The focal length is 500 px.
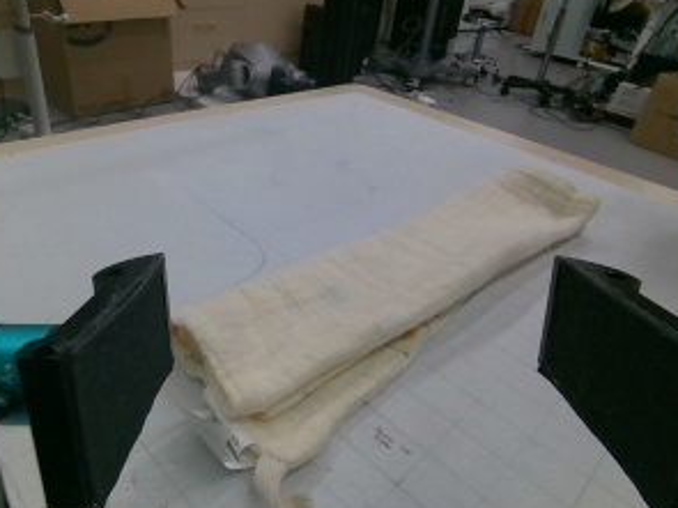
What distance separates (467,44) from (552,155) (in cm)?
374.8

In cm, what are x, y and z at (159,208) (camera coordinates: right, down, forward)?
(-11.8, -3.0, 32.0)

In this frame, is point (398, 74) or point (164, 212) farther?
point (398, 74)

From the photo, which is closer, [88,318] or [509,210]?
[88,318]

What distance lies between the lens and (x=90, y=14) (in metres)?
1.99

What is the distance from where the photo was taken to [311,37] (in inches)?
119.45

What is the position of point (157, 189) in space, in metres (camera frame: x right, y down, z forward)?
(-0.127, -0.045, 0.342)

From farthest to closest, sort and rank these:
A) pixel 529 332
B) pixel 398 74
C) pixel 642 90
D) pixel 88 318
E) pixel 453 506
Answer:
pixel 398 74 → pixel 642 90 → pixel 529 332 → pixel 453 506 → pixel 88 318

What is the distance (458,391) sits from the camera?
8.74 inches

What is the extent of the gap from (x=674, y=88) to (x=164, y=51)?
2538 mm

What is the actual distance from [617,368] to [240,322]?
15.6 centimetres

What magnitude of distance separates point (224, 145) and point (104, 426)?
14.83 inches

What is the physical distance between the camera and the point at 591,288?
8.9 cm

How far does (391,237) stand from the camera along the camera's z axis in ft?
0.96

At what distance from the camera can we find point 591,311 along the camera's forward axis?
0.292 ft

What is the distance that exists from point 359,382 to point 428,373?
3.8cm

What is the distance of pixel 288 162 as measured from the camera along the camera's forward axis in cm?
41.2

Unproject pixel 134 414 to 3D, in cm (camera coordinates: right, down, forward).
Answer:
(-3.5, 2.7, 8.2)

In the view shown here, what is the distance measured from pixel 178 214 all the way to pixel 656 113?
3030mm

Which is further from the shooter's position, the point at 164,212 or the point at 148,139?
the point at 148,139

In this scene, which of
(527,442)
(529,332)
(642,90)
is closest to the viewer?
(527,442)

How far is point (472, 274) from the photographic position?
0.26 m

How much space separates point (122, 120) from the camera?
219.1cm
